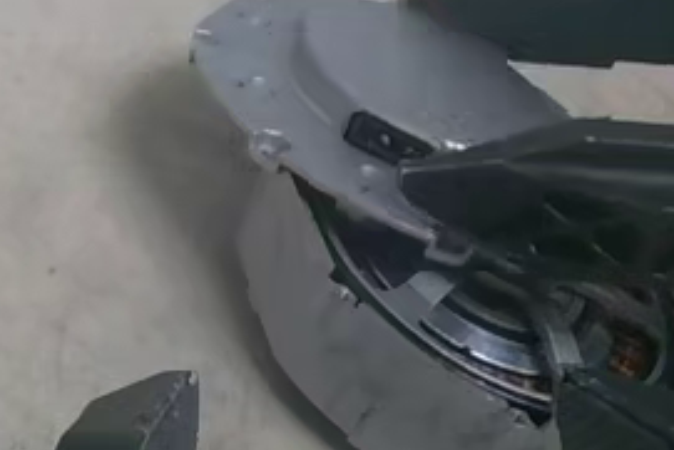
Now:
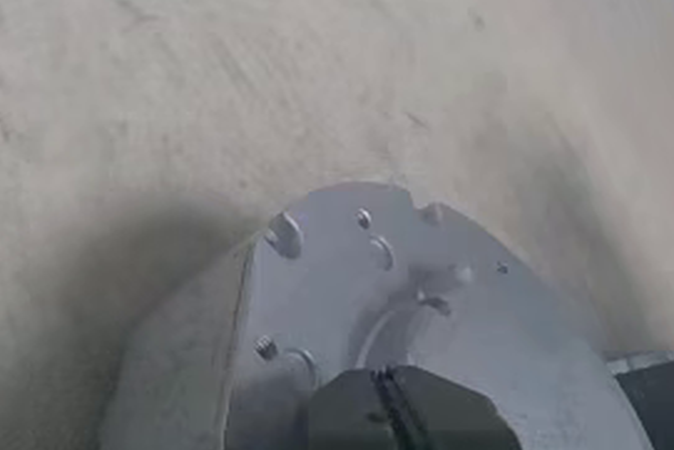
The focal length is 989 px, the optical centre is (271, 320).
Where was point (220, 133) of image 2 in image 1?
hidden
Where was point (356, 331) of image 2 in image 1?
moved
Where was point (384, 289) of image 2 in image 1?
moved
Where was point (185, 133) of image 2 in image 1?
hidden
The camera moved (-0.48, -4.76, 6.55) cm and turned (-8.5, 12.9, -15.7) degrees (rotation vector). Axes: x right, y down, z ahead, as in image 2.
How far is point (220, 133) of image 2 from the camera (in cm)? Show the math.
In image 1: hidden, so can't triangulate
Estimated depth: about 16.5 cm
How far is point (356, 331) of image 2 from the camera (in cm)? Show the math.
In image 1: it moved, so can't triangulate
Estimated depth: about 11.2 cm
